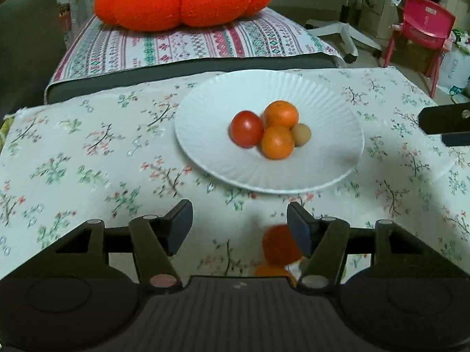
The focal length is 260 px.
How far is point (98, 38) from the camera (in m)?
0.406
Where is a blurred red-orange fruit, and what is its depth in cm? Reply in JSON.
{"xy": [279, 245], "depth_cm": 18.8}
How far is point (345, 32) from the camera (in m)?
1.310
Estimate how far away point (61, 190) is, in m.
0.230
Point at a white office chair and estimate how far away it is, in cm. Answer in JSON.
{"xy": [347, 25], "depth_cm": 133.9}
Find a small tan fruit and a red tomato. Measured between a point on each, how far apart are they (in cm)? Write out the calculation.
Small tan fruit: at (301, 134), depth ~ 28.2 cm
Red tomato: at (246, 129), depth ~ 27.4 cm
Offset across the image ~ 6.2 cm
Depth offset = 28.2 - 27.4 = 0.8 cm
Total distance = sqrt(offset across the image**2 + depth offset**2) = sqrt(6.2**2 + 0.8**2) = 6.3 cm
